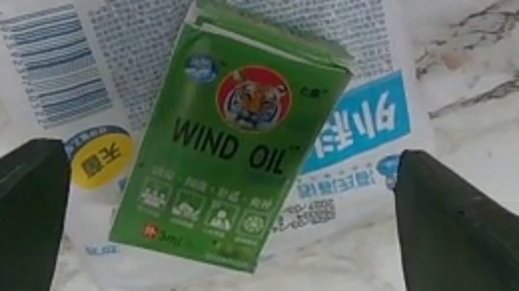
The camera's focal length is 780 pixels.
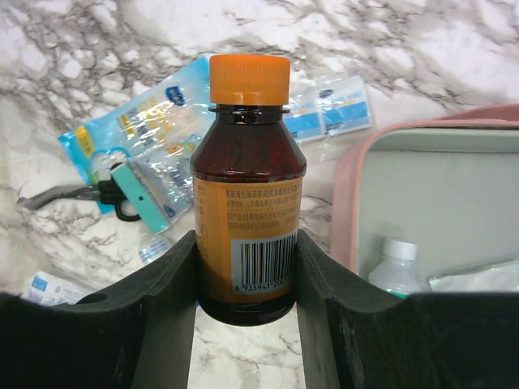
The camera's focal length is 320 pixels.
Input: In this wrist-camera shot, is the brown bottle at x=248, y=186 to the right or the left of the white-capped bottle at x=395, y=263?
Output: Left
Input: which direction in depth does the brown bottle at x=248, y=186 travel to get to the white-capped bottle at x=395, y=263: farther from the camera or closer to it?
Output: Farther
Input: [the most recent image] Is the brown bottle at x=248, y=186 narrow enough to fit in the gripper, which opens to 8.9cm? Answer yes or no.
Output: Yes
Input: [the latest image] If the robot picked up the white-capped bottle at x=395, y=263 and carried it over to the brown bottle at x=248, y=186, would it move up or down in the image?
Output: Up
